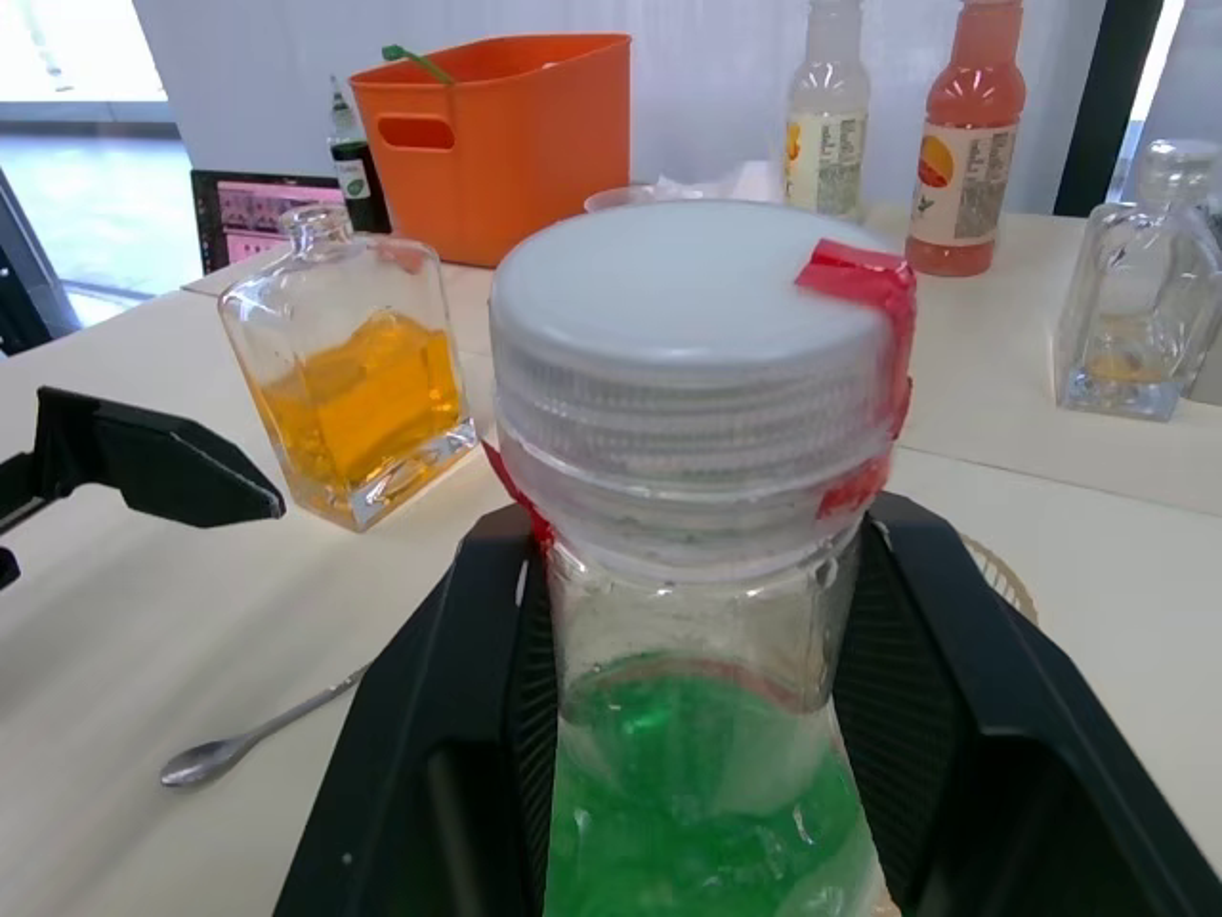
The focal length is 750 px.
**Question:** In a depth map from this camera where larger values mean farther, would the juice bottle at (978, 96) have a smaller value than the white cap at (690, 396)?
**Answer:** No

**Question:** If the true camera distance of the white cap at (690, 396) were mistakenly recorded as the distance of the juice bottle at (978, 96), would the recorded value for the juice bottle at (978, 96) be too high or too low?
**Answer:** Too low

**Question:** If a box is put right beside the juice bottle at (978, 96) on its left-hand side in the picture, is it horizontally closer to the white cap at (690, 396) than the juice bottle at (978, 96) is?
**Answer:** Yes

